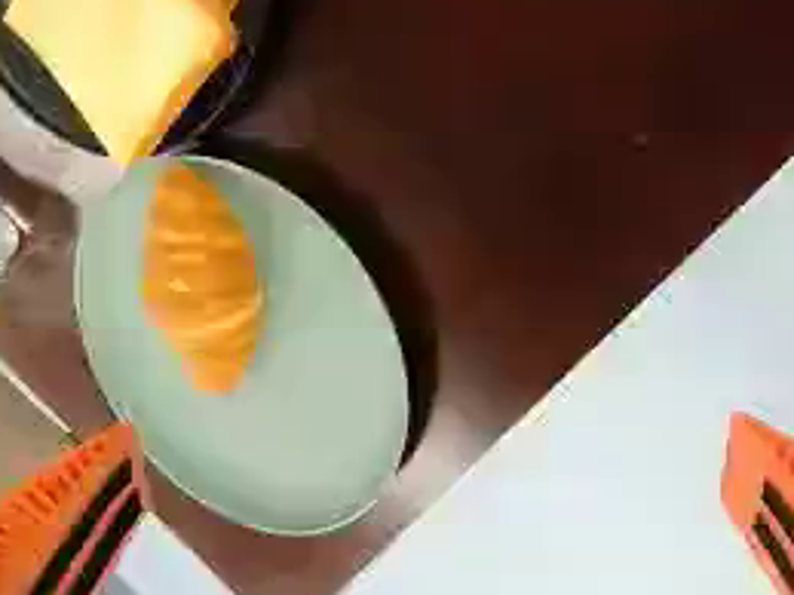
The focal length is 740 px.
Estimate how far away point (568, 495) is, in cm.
132.7
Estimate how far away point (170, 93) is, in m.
0.391
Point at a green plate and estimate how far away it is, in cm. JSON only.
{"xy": [289, 452], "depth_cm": 48.7}
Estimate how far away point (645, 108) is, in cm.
32.8
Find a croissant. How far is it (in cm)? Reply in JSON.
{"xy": [200, 274], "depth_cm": 42.4}
